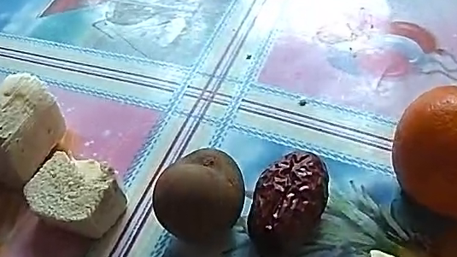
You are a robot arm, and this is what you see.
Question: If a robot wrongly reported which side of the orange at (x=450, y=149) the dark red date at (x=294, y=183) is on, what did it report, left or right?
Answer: Right.

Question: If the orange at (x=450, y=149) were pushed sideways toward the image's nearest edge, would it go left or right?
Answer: Right.

